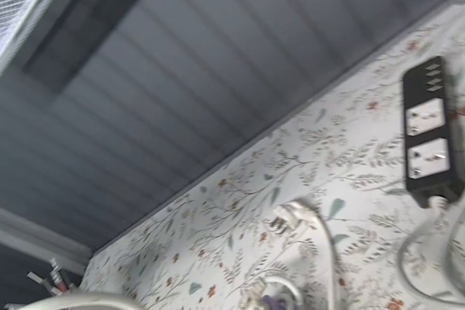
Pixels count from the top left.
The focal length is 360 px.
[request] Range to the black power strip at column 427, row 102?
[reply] 36.9cm
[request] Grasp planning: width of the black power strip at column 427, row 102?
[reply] 4.5cm
